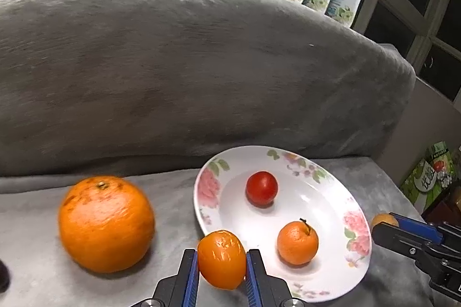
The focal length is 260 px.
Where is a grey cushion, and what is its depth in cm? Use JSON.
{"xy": [123, 72], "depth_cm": 16.5}
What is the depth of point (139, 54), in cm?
16.0
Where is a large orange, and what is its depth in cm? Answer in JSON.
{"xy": [106, 222], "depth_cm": 14.7}
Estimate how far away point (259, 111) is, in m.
0.255
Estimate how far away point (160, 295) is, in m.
0.087
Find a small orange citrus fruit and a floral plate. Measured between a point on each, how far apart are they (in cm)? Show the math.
Small orange citrus fruit: pixel (222, 259), depth ≈ 11.2 cm
Floral plate: pixel (332, 281), depth ≈ 19.1 cm
Offset across the image ≈ 10.2 cm
Depth offset = 19.1 - 11.2 = 7.9 cm
Total distance = √(offset across the image² + depth offset²) = √(10.2² + 7.9²) = 12.9 cm
